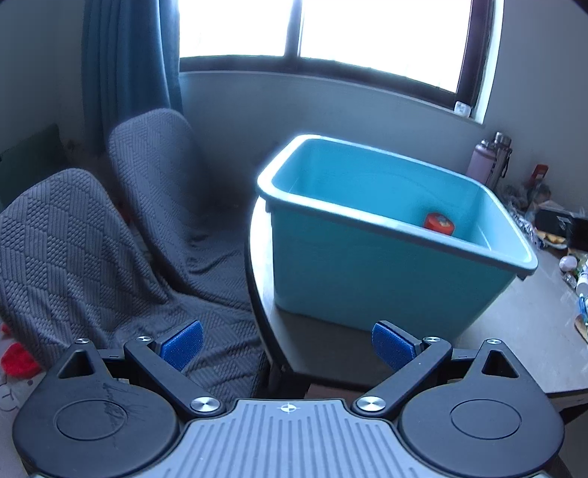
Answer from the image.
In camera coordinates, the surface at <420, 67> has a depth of 0.89 metres.
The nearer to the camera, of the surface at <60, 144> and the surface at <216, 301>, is the surface at <216, 301>.
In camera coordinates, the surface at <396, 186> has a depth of 0.42 metres.
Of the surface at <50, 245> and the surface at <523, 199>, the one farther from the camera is the surface at <523, 199>.
